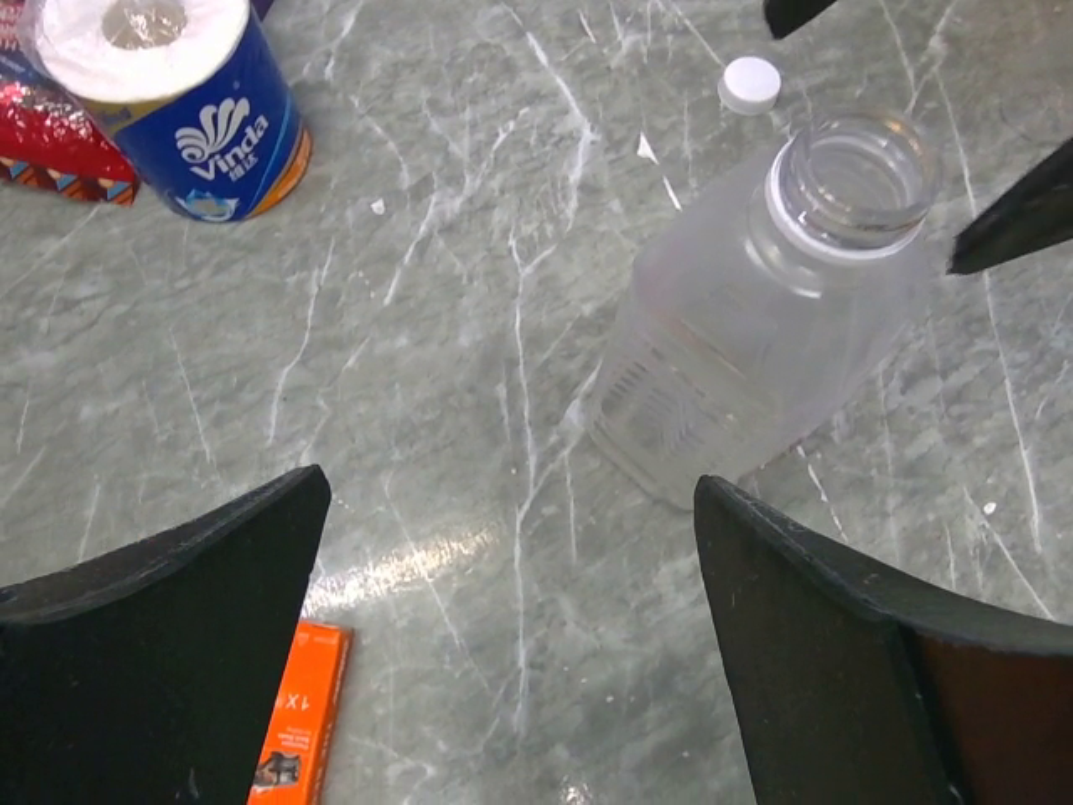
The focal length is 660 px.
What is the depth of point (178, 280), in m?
0.394
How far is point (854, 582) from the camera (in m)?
0.086
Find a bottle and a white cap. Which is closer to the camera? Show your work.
Bottle: at (761, 309), depth ≈ 18.2 cm
White cap: at (750, 83), depth ≈ 43.3 cm
Compare the depths: 18.2 < 43.3
Answer: bottle
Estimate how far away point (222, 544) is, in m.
0.101
